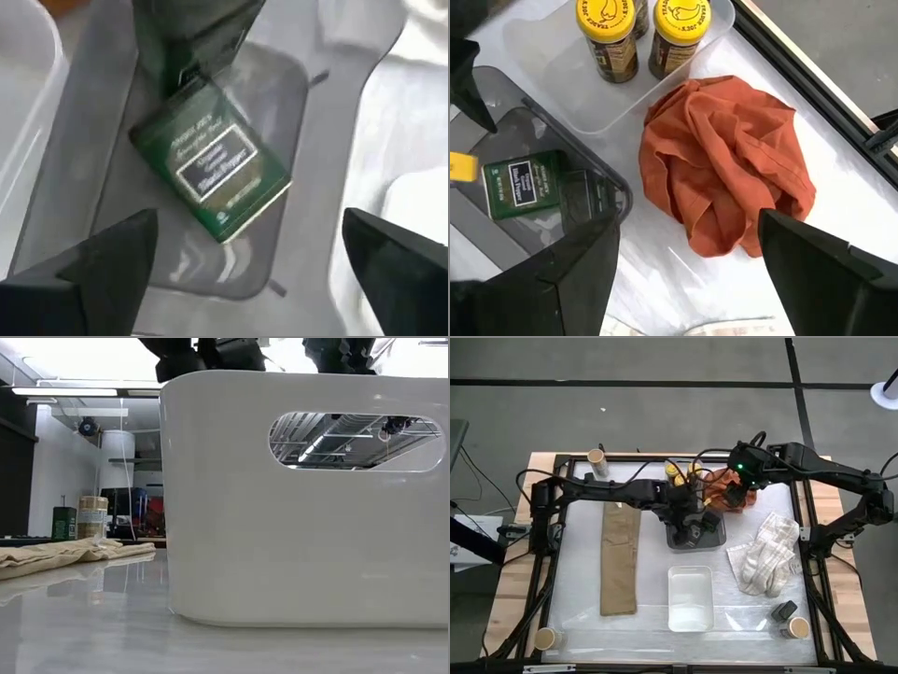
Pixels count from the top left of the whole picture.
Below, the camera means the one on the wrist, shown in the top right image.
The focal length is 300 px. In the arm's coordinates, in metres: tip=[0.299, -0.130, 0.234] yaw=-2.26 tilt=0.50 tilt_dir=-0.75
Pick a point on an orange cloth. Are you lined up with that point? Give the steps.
Orange cloth: at (733, 159)
Spot straight below the gripper: (669, 216)
Offset right in the image: about 0.065 m
Offset up in the image: about 0.058 m
Image right, in the arm's axes = (cos(yaw), sin(yaw)) = (cos(-2.26), sin(-2.26)) = (-0.636, -0.772)
Image up, in the arm's axes = (-sin(yaw), cos(yaw)) = (0.772, -0.636)
Move = offset right * image right + offset up * image up = 0.065 * (-0.636, -0.772) + 0.058 * (0.772, -0.636) = (0.003, -0.087) m
Target = tip + move = (0.299, -0.130) + (0.003, -0.087) = (0.302, -0.217) m
Length of the move = sqrt(0.003^2 + (-0.087)^2) = 0.087 m
Lined up (within 0.02 m)? 0.087 >= 0.02, so no
